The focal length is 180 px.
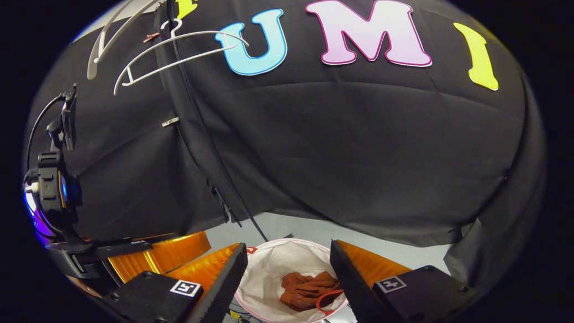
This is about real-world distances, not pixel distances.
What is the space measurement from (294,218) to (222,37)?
111.3cm

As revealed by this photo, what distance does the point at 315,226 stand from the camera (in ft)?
2.946

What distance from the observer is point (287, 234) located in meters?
0.908

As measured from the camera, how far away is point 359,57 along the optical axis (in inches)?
15.52

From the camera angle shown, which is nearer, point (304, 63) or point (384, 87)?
point (384, 87)

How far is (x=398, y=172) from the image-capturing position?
52.7cm

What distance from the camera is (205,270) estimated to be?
86 mm

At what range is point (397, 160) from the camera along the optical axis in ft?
1.675

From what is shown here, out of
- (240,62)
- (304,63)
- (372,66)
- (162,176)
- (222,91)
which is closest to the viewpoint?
(372,66)

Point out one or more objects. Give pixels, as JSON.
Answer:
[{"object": "hamper", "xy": [272, 272]}]

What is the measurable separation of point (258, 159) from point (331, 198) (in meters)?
0.386

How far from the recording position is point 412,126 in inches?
16.91

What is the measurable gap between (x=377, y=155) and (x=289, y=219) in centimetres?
68.6

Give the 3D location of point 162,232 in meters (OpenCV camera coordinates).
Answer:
(-0.812, 0.513, 0.845)

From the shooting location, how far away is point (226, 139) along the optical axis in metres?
0.857

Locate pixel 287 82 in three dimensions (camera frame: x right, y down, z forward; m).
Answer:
(0.001, -0.301, 0.540)

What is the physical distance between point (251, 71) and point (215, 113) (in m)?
0.339

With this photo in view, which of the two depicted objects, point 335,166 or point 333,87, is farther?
point 335,166
